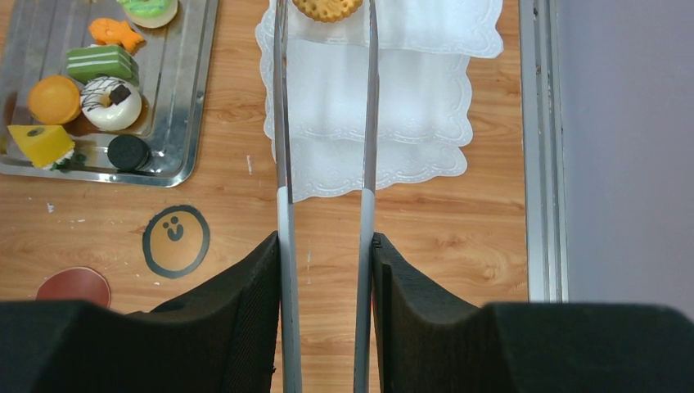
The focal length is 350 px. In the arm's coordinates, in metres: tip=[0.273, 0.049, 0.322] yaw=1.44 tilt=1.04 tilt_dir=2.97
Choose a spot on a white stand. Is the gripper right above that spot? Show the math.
White stand: at (409, 98)
Spot straight below the gripper: (323, 249)
Error right in the picture ≈ 0.082 m
Error up in the picture ≈ 0.146 m
Picture right, in the arm's axes = (cos(yaw), sin(yaw)) = (cos(1.44), sin(1.44)) = (0.130, 0.991)
Picture up, in the arm's axes = (-sin(yaw), cos(yaw)) = (-0.991, 0.130)
Move = error right × picture right + error up × picture up = 0.082 × (0.130, 0.991) + 0.146 × (-0.991, 0.130) = (-0.134, 0.100) m
Target = tip + move = (0.273, 0.049) + (-0.134, 0.100) = (0.139, 0.149) m
Distance to move = √((-0.134)² + 0.100²) = 0.167 m
Lined up (within 0.02 m)? 0.167 ≥ 0.02, so no
